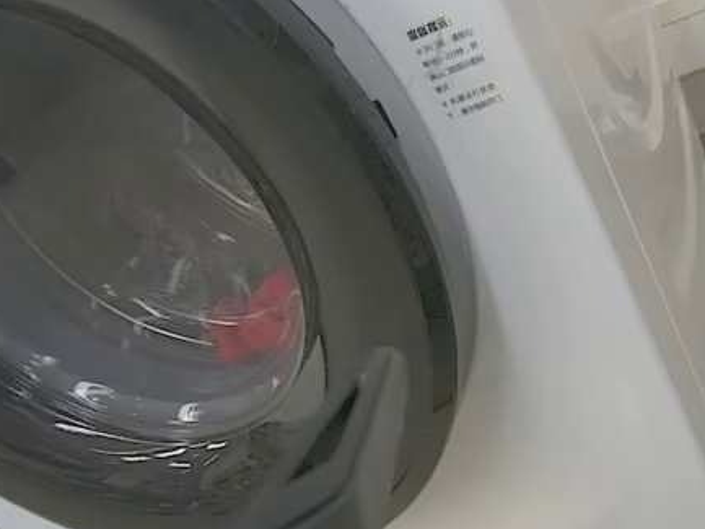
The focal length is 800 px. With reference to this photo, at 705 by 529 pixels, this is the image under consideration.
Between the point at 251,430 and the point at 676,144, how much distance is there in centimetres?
38.5

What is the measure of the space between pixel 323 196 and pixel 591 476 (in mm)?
256

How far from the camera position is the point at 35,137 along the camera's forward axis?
1.885 ft

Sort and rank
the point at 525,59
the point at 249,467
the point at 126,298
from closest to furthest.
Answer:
the point at 525,59, the point at 249,467, the point at 126,298

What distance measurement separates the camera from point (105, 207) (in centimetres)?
60.2

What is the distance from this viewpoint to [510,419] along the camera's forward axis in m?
0.483

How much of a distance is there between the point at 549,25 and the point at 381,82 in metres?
0.094

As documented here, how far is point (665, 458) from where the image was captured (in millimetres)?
459

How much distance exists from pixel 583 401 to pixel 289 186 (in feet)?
0.690

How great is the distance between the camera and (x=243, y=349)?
2.030 ft

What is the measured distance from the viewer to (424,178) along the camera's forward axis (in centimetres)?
37.6

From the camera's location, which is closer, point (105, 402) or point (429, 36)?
point (429, 36)

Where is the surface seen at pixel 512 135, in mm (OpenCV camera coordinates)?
(75, -61, 373)

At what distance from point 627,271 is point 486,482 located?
0.194 meters

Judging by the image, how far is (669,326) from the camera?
0.438 m

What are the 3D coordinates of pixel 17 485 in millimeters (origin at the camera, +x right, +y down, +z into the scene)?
(-232, 157, 629)

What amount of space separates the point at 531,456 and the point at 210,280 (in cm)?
26.3

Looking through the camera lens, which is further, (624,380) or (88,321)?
(88,321)

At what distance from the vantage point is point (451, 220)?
1.299ft

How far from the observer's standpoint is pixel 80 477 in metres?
0.610

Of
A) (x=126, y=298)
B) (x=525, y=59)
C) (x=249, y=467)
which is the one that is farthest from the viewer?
(x=126, y=298)

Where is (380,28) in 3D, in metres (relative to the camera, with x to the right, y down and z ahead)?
(0.013, -0.108, 0.368)

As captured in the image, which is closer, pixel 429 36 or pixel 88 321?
pixel 429 36
